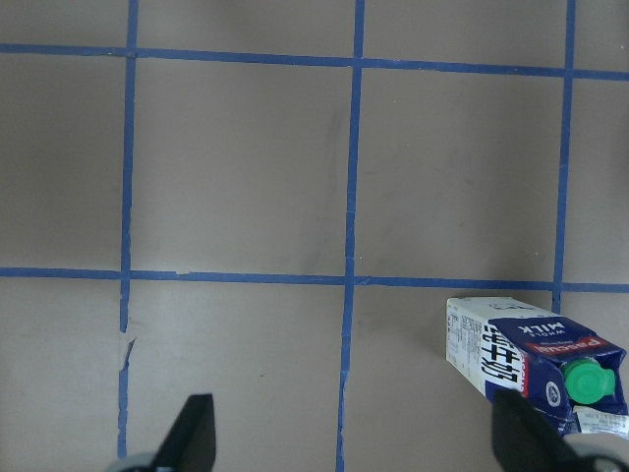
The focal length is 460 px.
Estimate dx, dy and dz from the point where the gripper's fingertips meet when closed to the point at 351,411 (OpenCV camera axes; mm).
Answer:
(28, 141, 356)

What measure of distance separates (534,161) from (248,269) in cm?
34.1

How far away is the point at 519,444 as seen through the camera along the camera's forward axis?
0.413 feet

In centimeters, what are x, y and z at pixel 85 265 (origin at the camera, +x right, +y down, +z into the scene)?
(-25.1, 3.1, 49.7)

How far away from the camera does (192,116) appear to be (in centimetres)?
49.4

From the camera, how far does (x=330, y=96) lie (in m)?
0.50

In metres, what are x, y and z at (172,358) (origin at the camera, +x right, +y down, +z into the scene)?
(-0.159, 0.135, 0.505)

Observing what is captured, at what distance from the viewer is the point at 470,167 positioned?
1.668 feet

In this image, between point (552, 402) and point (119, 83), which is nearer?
point (552, 402)

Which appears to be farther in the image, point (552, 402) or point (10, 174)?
point (10, 174)

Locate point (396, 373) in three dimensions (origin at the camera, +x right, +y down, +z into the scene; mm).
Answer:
(90, 155, 517)

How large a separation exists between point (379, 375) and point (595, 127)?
1.211 ft

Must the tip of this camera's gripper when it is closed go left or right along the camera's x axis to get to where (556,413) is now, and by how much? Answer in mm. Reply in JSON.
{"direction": "right", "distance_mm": 162}

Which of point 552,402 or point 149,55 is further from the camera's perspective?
point 149,55

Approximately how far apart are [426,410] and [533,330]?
0.19 m

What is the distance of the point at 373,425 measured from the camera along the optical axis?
0.52 meters

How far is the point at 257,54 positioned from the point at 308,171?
137mm

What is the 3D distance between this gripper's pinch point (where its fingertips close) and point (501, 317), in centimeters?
29.7

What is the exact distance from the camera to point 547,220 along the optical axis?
0.52 m

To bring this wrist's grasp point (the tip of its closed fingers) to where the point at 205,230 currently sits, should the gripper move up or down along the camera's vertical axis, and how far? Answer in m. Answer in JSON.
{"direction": "up", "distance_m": 0.064}

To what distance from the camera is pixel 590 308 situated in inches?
20.53

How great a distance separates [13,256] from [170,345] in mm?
195

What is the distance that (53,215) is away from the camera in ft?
1.62

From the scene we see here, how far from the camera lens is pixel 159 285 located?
1.643 feet

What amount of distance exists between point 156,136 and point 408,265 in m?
0.31
